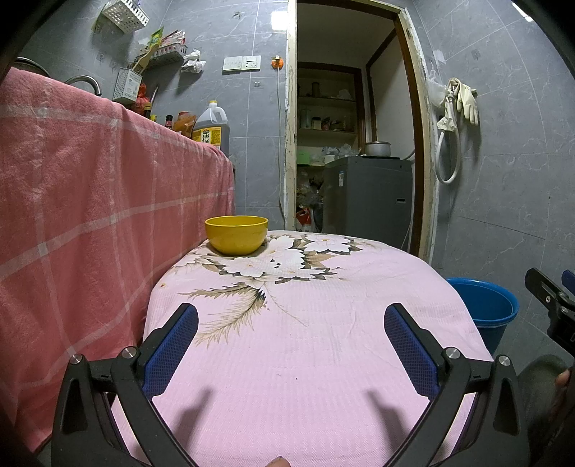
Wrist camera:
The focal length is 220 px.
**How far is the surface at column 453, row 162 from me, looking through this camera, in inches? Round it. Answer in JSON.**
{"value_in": 32}

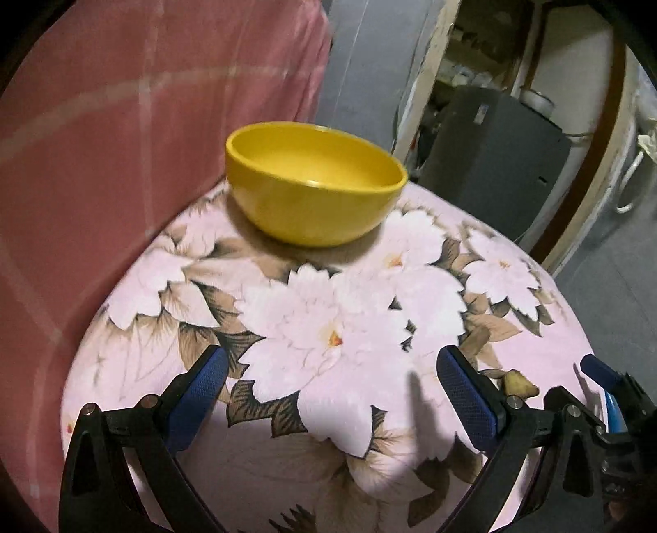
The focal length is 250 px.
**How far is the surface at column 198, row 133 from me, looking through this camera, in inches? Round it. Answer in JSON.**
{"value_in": 6}

